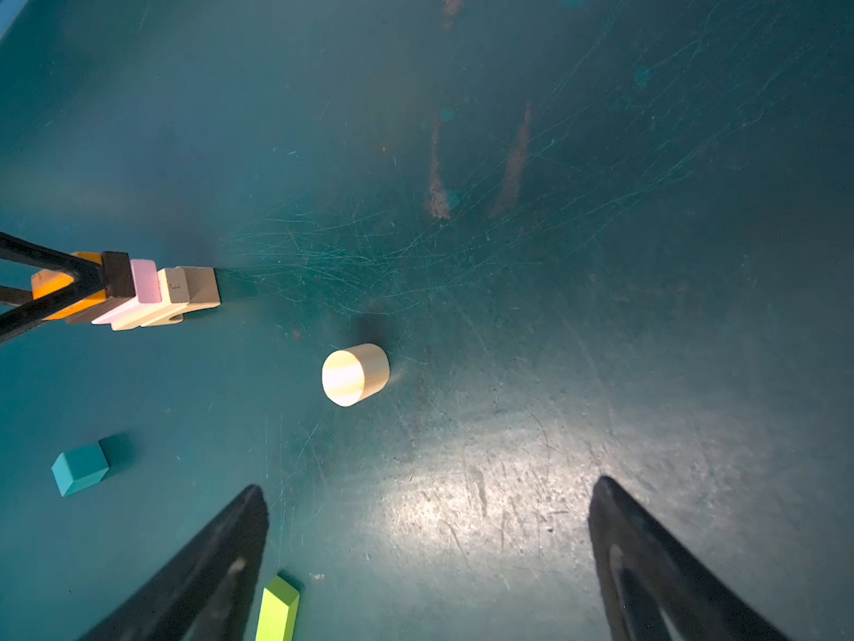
Which direction, left or right, would you tug the lime green brick near <277, 615> to get it farther from the middle of the image?
Answer: left
If this shot were displayed mirrored, like a selfie preview, is the teal cube near <81, 465> on the right or left of the smooth tan cylinder near <356, 369>?
Answer: right
Assuming the teal cube near <81, 465> and the smooth tan cylinder near <356, 369> were identical in real size, which would cover more pixels, the smooth tan cylinder near <356, 369> or the teal cube near <81, 465>?
Answer: the smooth tan cylinder
If the two were slid sideways, each keeping its distance from the camera, until they overlapped in the picture, which of the smooth tan cylinder near <356, 369> or the teal cube near <81, 465> would be on top?
Answer: the smooth tan cylinder
Suppose a bug flipped the camera feed horizontally. Would the smooth tan cylinder near <356, 369> then show up to the right or left of the teal cube near <81, 465>?
Answer: left
